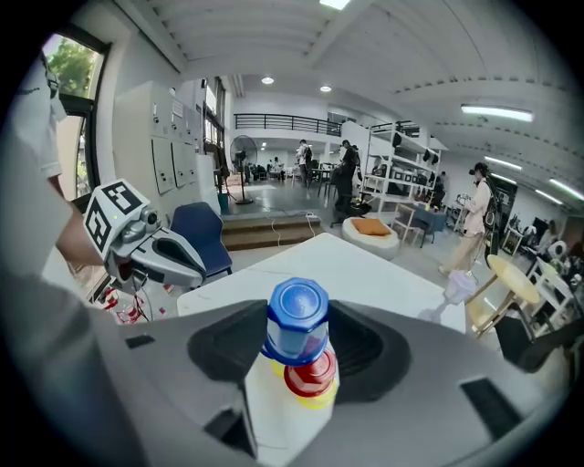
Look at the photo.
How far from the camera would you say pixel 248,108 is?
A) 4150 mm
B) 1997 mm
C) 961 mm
A

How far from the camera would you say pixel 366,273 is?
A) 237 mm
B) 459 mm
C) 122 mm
B

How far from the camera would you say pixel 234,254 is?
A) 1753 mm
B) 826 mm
A

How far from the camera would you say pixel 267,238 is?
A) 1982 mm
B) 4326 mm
A

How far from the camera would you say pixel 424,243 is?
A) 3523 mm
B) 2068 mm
B

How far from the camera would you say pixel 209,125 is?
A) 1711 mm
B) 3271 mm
B

